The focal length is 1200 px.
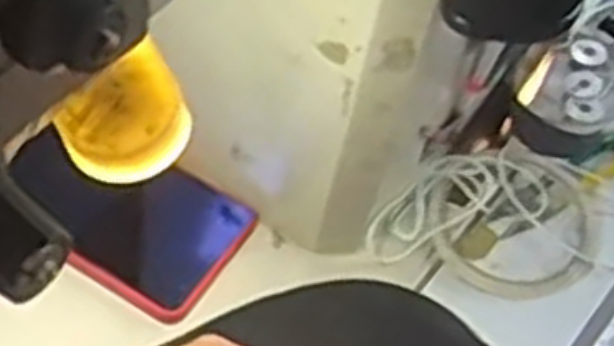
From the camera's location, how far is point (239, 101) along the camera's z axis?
22.35 inches

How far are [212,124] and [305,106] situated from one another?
6.9cm

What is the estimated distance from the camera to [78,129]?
0.315m

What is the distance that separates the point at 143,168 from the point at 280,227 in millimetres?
316

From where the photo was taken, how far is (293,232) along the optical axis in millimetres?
625

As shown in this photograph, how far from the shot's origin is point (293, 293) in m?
0.589

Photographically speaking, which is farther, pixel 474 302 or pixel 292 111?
pixel 474 302

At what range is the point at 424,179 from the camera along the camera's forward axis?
0.639m

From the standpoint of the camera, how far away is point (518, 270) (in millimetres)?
619

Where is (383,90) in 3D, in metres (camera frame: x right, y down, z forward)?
(0.032, -0.035, 0.510)

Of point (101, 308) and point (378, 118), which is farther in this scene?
point (101, 308)

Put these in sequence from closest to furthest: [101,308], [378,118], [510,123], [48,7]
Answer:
[48,7] → [378,118] → [101,308] → [510,123]

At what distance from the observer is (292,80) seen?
53.1cm

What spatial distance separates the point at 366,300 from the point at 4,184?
0.364m

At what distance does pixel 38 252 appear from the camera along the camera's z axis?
24.5 centimetres

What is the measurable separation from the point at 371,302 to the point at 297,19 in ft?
0.541

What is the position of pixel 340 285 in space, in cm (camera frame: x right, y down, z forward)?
(1.6, 5.6, 59.4)

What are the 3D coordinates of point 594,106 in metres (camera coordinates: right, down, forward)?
(0.166, -0.038, 0.688)

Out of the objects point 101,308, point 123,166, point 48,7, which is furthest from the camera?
point 101,308

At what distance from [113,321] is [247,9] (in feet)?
0.572

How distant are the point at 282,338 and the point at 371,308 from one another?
0.047 metres

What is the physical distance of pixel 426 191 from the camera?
640mm

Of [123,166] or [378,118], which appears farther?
[378,118]
